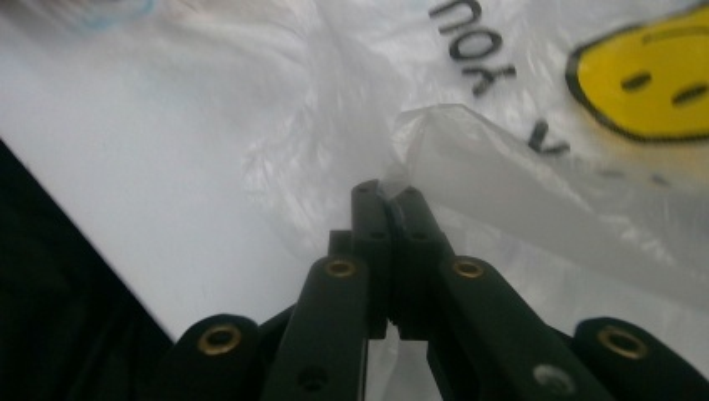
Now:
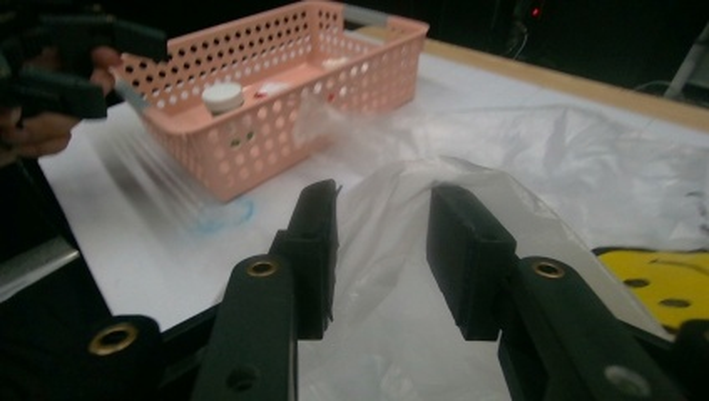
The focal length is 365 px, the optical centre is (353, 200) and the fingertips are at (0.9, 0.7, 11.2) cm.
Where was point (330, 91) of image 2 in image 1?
out of view
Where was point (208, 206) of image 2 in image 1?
[95, 3]
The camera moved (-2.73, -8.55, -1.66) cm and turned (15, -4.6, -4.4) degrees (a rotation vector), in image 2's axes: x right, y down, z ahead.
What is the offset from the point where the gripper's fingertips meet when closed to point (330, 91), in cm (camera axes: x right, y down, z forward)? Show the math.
Same point in image 1: out of view, so can't triangulate
Depth by eye: about 33.9 cm
Right of the camera = (x - centre x) * depth / focal length = (330 - 353) * 33.9 / 365 = -2.1 cm
Down from the camera = (y - centre y) * depth / focal length = (91 - 200) * 33.9 / 365 = -10.1 cm
Offset = (right, down, depth) - fingertips = (-2.1, -10.1, 33.9) - (0.9, 0.7, 11.2) = (-3.0, -10.8, 22.7) cm
Would closing now pinch that exact spot? no
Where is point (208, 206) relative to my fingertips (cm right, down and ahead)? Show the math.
Same point in image 1: (95, 3)
Lens distortion: small
With the camera's turn undone = (95, 3) rotated by (-15, 4.6, 4.4) degrees = (169, 104)
Disparity in y = 104 - 206 = -102 px
Pixels from centre = 104 - 200 = -96 px
Depth = (focal length * move down - pixels from centre * move ahead) / disparity = (365 * (-8.55) - (-96) * (-1.66)) / (-102) = (-3120.75 - 159.36) / (-102) = -3280.11 / (-102) = 32.2 cm
Right of the camera = (x - centre x) * depth / focal length = (208 - 353) * 32.2 / 365 = -12.8 cm
Down from the camera = (y - centre y) * depth / focal length = (206 - 200) * 32.2 / 365 = 0.5 cm
Offset = (right, down, depth) - fingertips = (-12.8, 0.5, 32.2) - (0.9, 0.7, 11.2) = (-13.7, -0.2, 21.0) cm
Would closing now pinch that exact spot? no
